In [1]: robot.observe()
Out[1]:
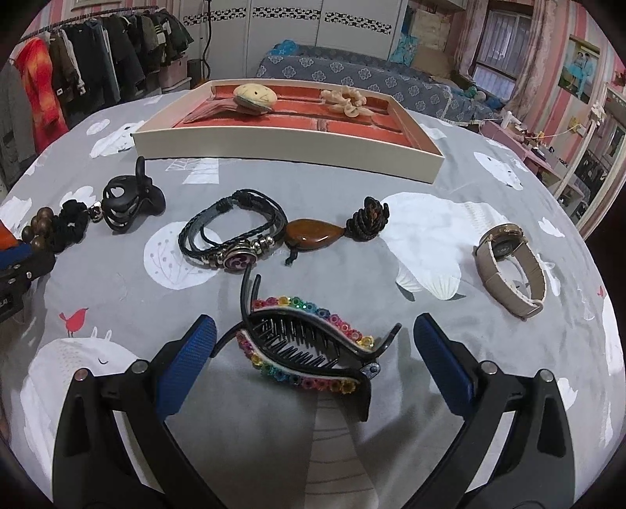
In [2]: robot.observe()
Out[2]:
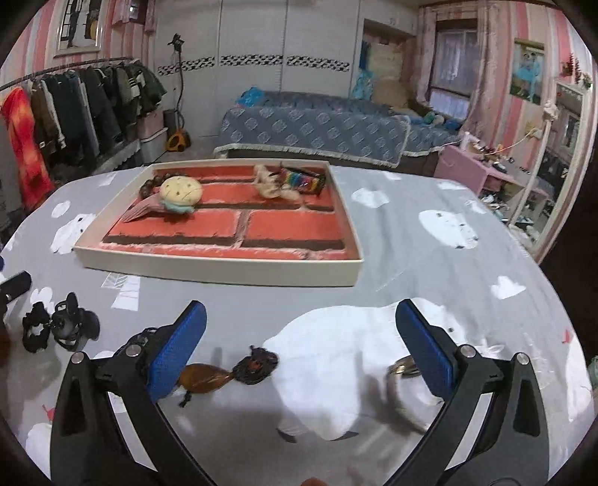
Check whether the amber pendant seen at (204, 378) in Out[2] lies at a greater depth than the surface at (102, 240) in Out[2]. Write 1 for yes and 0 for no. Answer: 0
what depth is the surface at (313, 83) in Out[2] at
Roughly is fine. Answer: The depth is 2854 mm.
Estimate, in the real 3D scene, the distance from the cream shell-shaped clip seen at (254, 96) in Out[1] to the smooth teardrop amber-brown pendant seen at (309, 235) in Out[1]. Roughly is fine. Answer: 233 mm or so.
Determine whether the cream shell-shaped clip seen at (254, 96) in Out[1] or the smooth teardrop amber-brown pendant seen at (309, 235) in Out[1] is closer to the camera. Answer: The nearer one is the smooth teardrop amber-brown pendant.
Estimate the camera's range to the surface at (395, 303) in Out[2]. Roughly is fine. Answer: I'd estimate 202 mm.
